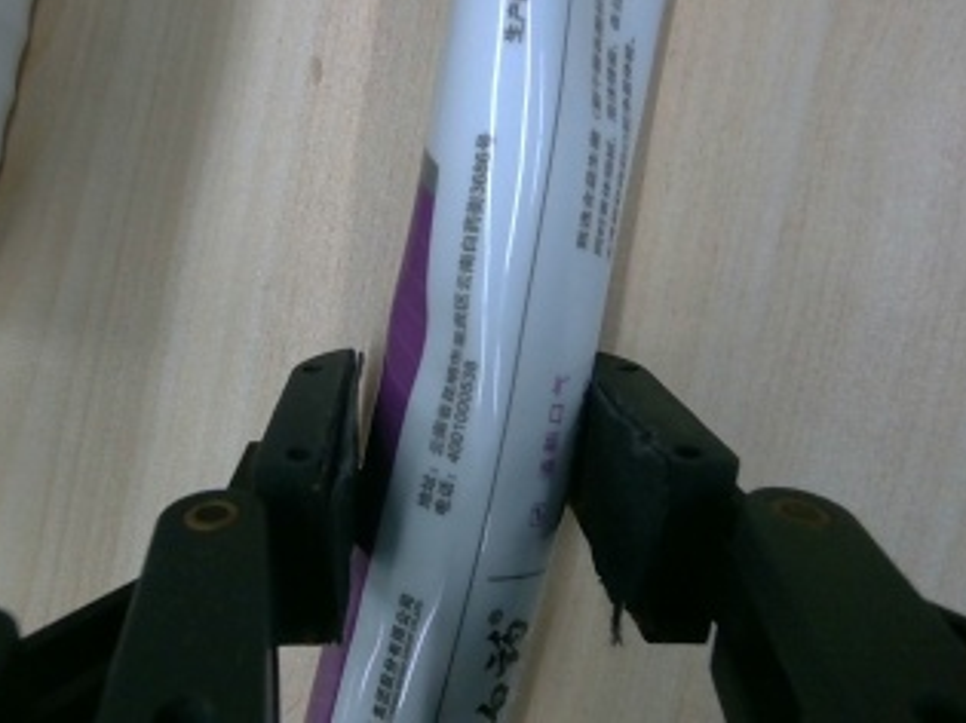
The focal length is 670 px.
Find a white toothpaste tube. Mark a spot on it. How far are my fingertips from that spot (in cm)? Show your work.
Where the fingertips would meet: pixel (467, 399), depth ≈ 11.4 cm
White toothpaste tube: pixel (547, 56), depth ≈ 8.1 cm
Forward = object depth - fingertip depth = 8.1 - 11.4 = -3.3 cm
Right of the fingertips ≈ 0.7 cm
Down from the fingertips ≈ -4.4 cm
Straight-line distance = sqrt(forward^2 + right^2 + down^2) = sqrt((-3.3)^2 + 0.7^2 + (-4.4)^2) = 5.5 cm
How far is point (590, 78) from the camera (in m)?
0.085
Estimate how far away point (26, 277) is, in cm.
12.4
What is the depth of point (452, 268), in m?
0.081
